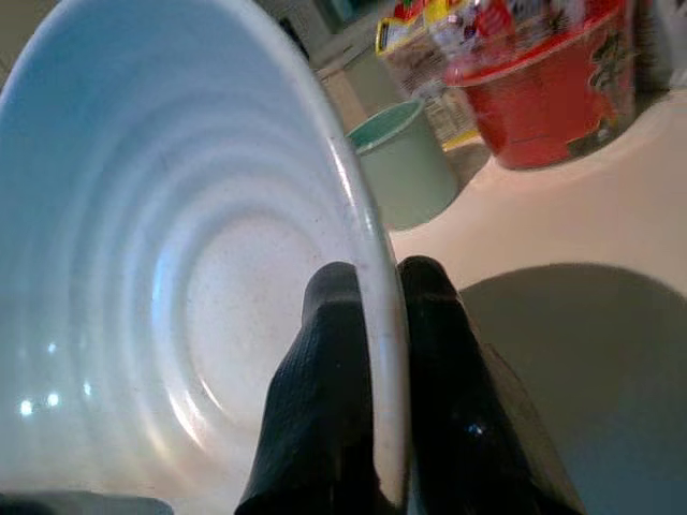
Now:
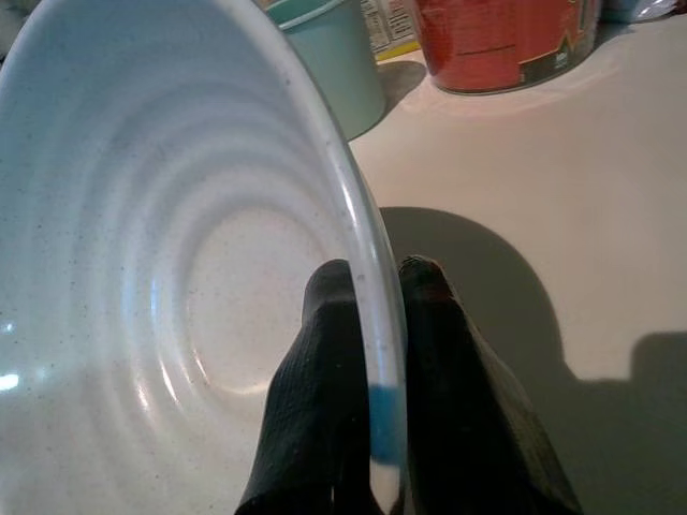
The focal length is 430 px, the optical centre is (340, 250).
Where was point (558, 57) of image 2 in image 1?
[599, 133]
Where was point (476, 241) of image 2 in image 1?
[536, 295]
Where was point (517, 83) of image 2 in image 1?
[568, 156]
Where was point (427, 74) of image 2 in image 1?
[491, 155]
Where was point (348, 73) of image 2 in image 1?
[423, 168]
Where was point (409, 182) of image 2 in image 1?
[481, 251]
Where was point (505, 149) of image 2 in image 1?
[559, 216]
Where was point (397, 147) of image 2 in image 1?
[470, 221]
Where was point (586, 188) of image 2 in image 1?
[627, 244]
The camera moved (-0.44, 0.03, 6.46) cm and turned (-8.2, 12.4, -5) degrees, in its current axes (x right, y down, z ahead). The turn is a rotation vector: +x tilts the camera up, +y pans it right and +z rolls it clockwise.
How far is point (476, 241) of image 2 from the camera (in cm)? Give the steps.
In image 1: (536, 295)
Lens distortion: small
Corrected for the turn = (536, 295) rotated by (8.2, -12.4, 5) degrees = (430, 244)
Parallax in x = 430 − 476 = -46 px
Pixels from centre = 430 − 340 = 90 px
Depth = (focal length × move right − pixels from centre × move ahead) ÷ parallax = (430 × (-0.44) − 90 × 6.46) ÷ (-46) = (-189.2 − 581.4) ÷ (-46) = -770.6 ÷ (-46) = 16.8 cm
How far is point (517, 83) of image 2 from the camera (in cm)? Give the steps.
In image 1: (568, 156)
Lens distortion: small
Corrected for the turn = (568, 156) rotated by (8.2, -12.4, 5) degrees = (475, 116)
Parallax in x = 475 − 517 = -42 px
Pixels from centre = 475 − 340 = 135 px
Depth = (focal length × move right − pixels from centre × move ahead) ÷ parallax = (430 × (-0.44) − 135 × 6.46) ÷ (-42) = (-189.2 − 872.1) ÷ (-42) = -1061.3 ÷ (-42) = 25.3 cm
